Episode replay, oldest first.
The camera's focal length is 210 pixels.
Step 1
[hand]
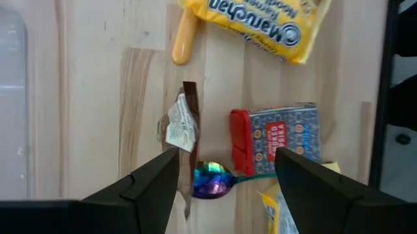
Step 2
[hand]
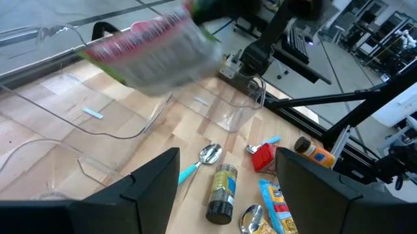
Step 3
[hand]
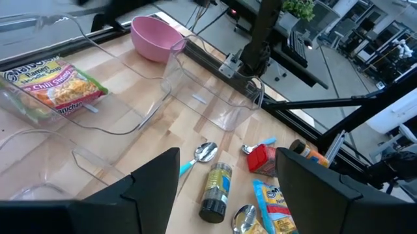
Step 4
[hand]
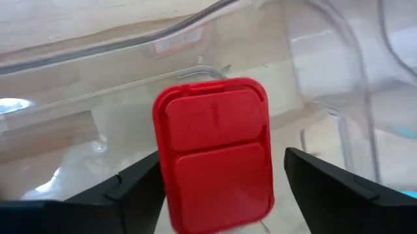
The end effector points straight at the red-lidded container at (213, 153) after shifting 0.3 inches left and 0.5 inches up.
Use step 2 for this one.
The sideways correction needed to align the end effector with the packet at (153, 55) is 2.8 inches left.
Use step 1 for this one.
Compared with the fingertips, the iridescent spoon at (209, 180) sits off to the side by 0.4 inches left.
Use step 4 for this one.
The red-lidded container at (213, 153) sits 3.3 inches from the camera.
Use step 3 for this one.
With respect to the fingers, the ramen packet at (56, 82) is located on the left.
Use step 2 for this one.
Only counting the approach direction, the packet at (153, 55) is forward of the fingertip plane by 5.4 inches.
